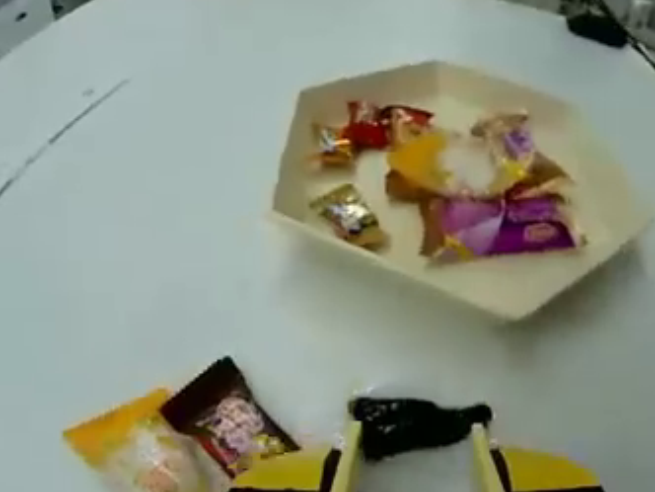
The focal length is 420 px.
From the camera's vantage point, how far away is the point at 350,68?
13.94 inches

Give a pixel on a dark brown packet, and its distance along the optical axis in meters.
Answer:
[227, 417], 0.145 meters

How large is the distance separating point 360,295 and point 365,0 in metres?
0.48

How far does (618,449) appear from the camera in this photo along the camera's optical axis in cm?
12.8

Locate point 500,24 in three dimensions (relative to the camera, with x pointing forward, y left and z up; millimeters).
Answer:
(455, -209, 294)

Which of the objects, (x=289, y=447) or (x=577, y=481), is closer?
(x=577, y=481)

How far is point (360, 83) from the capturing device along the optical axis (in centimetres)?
26.8

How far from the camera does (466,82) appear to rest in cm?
27.9

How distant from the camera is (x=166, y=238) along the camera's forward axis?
0.23 metres

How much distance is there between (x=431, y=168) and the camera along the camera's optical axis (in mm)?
198

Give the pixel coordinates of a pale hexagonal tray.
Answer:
[537,289]

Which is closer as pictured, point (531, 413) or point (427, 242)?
point (531, 413)

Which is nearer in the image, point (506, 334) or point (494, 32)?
point (506, 334)

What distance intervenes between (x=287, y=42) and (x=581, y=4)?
12.652 ft

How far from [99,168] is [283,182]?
0.573 feet

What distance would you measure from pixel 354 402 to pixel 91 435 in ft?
0.36

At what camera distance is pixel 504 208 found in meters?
0.19

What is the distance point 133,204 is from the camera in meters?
0.25

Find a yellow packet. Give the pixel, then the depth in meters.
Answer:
[143,475], 0.126 meters

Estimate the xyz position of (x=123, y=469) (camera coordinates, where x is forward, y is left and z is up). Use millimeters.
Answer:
(129, 82, -81)
